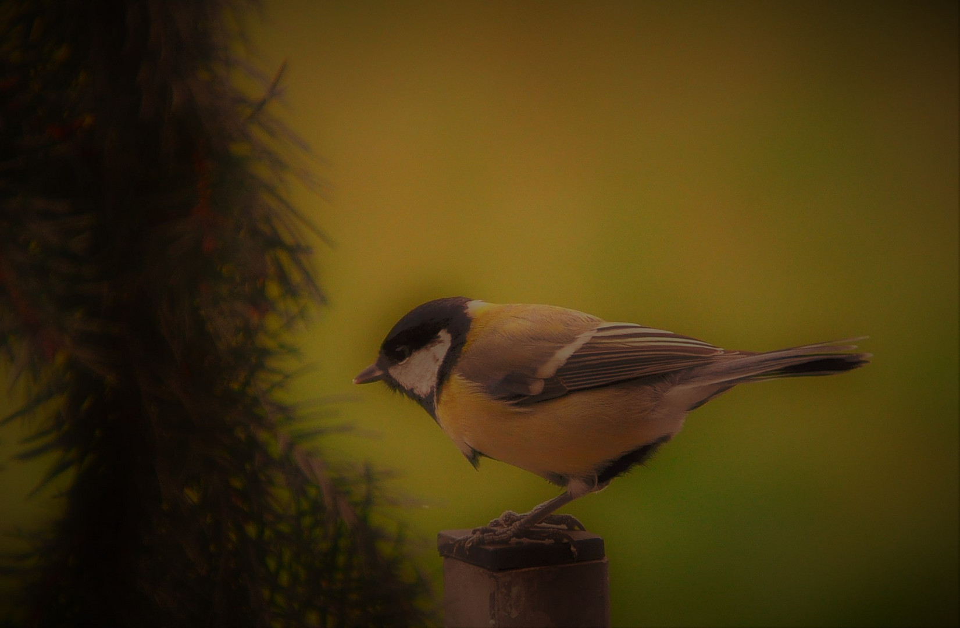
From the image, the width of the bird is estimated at 5.8 cm.
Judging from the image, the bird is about 13.7 cm long.
